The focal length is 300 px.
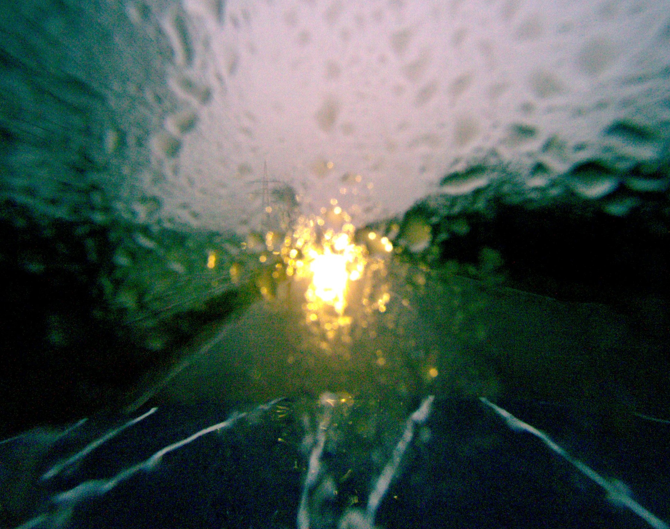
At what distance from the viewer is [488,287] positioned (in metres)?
10.8

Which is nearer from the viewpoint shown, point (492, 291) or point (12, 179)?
point (12, 179)

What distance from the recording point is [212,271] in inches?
1528

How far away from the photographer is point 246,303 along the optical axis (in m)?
9.42

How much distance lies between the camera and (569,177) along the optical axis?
11893 millimetres

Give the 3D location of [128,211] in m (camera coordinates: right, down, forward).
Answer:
(-5.76, -1.49, 8.16)

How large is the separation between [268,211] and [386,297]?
2726cm

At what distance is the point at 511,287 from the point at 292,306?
7.81 meters

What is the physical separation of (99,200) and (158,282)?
2560 cm

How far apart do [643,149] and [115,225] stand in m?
16.0

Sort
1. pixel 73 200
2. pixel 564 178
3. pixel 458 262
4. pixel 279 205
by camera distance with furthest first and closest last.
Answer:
1. pixel 279 205
2. pixel 458 262
3. pixel 564 178
4. pixel 73 200

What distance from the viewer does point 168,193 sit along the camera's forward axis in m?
8.17

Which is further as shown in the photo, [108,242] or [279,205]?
[279,205]

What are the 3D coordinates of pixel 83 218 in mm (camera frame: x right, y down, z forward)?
(-5109, -929, 5943)

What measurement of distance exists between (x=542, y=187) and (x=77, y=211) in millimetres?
18217

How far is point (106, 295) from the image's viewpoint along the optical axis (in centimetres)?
612

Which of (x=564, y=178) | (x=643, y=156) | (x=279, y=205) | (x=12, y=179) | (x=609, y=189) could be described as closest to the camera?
(x=12, y=179)

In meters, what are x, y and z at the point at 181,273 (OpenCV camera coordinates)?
(-19.06, 1.05, 36.79)

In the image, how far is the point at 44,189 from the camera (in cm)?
568

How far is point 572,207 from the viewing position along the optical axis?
12048 mm

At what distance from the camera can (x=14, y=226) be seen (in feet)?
14.6

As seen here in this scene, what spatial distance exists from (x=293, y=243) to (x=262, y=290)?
2237cm

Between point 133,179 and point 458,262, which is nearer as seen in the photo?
point 133,179
